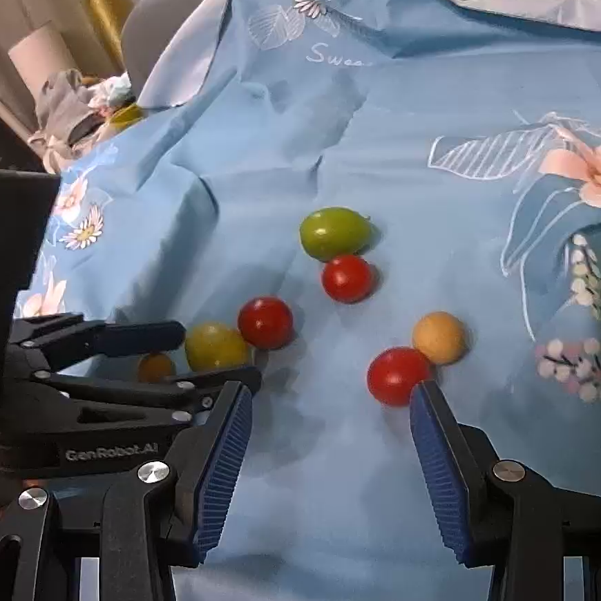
### To find the blue flowered cloth at 495,139 in a copy of this photo rotated 180 degrees, should you look on the left or right?
left

### For a person standing where the camera is and facing the same way, which hand, right or left, is farther from the blue flowered cloth at 495,139?
left

